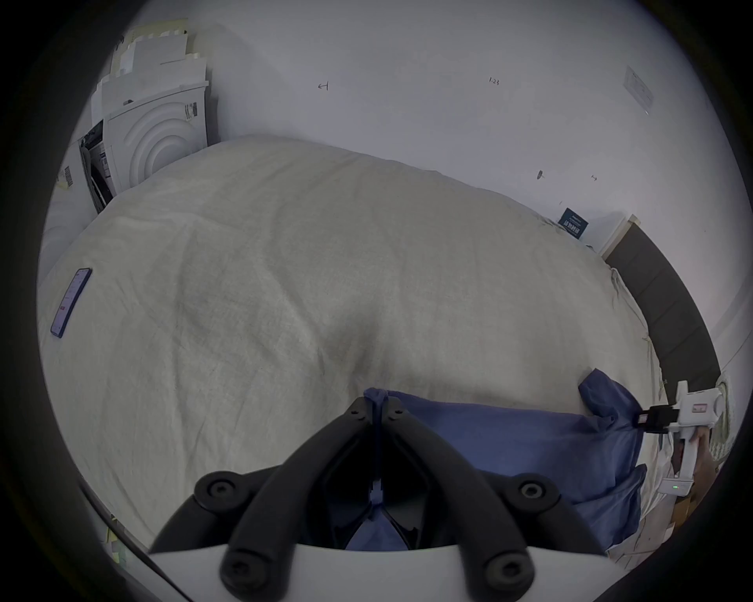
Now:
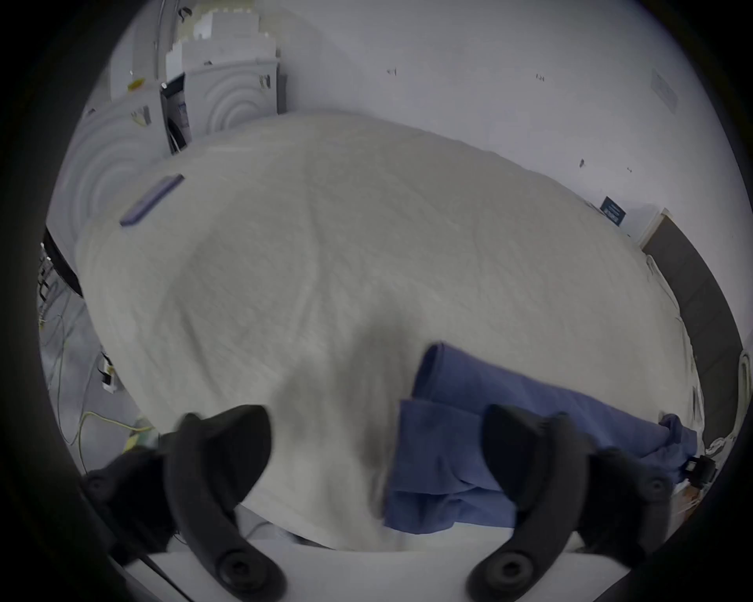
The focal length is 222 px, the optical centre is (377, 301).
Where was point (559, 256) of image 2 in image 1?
[488, 354]
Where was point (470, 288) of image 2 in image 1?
hidden
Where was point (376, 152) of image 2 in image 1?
[267, 219]
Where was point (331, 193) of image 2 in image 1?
[194, 322]
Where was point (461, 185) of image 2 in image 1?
[363, 261]
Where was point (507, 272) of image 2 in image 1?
hidden
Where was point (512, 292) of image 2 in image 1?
hidden
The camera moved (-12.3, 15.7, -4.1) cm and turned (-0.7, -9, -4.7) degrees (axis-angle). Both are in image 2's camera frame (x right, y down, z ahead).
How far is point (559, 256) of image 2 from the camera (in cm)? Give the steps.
In image 1: (488, 354)
Lens distortion: too large to triangulate
Depth ≈ 28.7 cm
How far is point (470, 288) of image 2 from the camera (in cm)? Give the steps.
In image 1: hidden, so can't triangulate
Depth ≈ 21.3 cm
